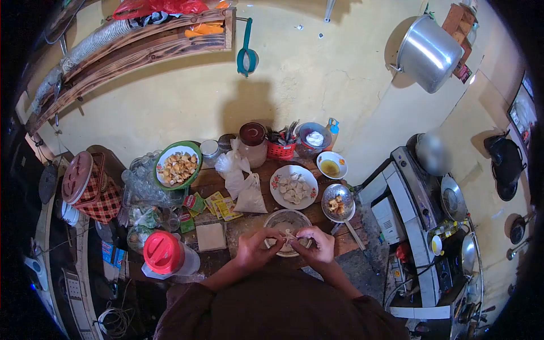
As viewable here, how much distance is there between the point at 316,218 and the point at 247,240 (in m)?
0.488

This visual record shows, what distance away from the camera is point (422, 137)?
100.8 cm

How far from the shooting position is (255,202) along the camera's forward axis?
667 millimetres

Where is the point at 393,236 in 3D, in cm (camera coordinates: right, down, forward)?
(117.7, 70.7, 134.2)

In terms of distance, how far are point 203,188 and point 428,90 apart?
1.056 meters

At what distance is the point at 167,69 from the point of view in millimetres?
441

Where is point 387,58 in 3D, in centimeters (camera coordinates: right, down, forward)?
(47.9, -46.1, 52.7)

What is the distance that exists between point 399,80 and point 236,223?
1001 mm

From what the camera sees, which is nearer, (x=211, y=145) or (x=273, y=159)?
(x=211, y=145)

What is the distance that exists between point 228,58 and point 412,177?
142.9cm

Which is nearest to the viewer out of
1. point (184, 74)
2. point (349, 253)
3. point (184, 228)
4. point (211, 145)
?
point (184, 74)

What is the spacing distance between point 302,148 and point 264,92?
0.326 meters

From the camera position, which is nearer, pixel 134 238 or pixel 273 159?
pixel 134 238

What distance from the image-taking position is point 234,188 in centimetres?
70.3

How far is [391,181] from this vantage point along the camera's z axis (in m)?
1.255

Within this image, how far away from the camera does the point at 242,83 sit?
0.574 meters

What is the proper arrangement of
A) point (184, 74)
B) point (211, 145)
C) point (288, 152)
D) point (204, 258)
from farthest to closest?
point (288, 152) → point (211, 145) → point (204, 258) → point (184, 74)

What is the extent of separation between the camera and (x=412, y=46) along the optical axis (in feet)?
1.149

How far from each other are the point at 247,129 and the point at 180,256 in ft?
1.709

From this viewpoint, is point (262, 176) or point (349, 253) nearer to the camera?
point (262, 176)

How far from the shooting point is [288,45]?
0.473 m

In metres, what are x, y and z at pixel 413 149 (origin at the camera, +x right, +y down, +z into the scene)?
(1.130, -0.130, 1.104)

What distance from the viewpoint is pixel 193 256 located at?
51.5 cm
